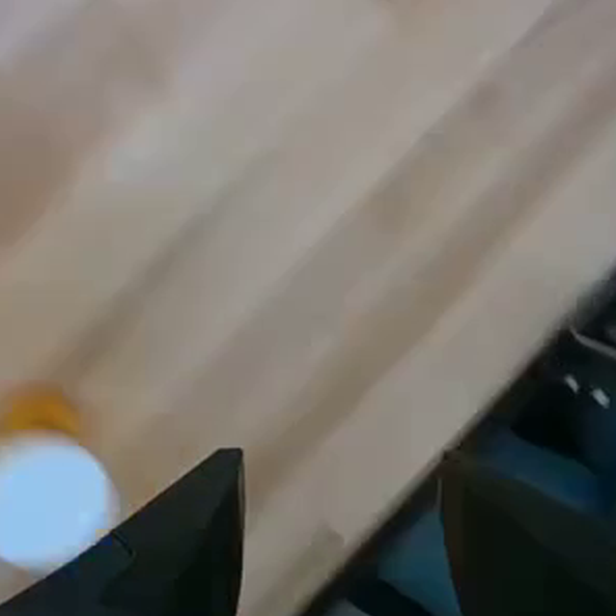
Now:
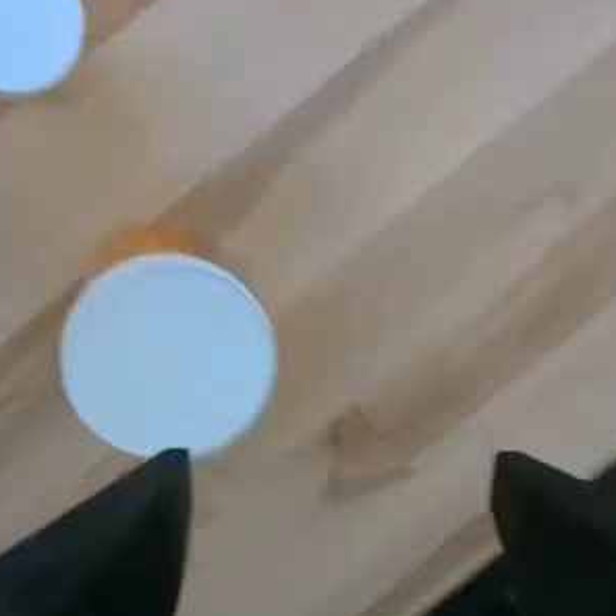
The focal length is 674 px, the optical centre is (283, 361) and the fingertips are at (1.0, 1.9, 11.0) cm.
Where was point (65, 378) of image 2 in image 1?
out of view
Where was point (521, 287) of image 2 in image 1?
[307, 390]
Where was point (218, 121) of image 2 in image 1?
[67, 310]
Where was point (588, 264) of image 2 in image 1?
[356, 363]
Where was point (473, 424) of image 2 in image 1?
[296, 481]
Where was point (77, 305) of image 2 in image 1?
out of view
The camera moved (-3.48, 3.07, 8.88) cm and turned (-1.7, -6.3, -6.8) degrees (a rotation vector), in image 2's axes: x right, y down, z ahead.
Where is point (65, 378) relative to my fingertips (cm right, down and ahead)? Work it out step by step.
Same point in image 1: out of view, so can't triangulate
Depth by eye ≈ 13.5 cm
Right of the camera = (x - centre x) · depth / focal length = (65 - 283) · 13.5 / 674 = -4.4 cm
Down from the camera = (y - centre y) · depth / focal length = (378 - 361) · 13.5 / 674 = 0.3 cm
Offset = (right, down, depth) - fingertips = (-4.4, 0.3, 13.5) - (1.0, 1.9, 11.0) = (-5.4, -1.6, 2.5) cm
If I closed now, would that point be between the fingertips? no
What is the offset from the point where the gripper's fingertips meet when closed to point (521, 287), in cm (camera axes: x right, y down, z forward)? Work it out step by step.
Same point in image 1: (307, 390)
Lens distortion: small
Corrected for the turn = (307, 390) rotated by (1.7, 6.3, 6.8) degrees = (379, 377)
Parallax in x = 379 - 521 = -142 px
Pixels from centre = 379 - 283 = 96 px
Depth = (focal length · move right - pixels from centre · move ahead) / parallax = (674 · (-3.48) - 96 · 8.88) / (-142) = (-2345.52 - 852.48) / (-142) = -3198 / (-142) = 22.5 cm
Right of the camera = (x - centre x) · depth / focal length = (521 - 283) · 22.5 / 674 = 7.9 cm
Down from the camera = (y - centre y) · depth / focal length = (287 - 361) · 22.5 / 674 = -2.5 cm
Offset = (right, down, depth) - fingertips = (7.9, -2.5, 22.5) - (1.0, 1.9, 11.0) = (6.9, -4.4, 11.5) cm
If I closed now, would that point be between the fingertips? no
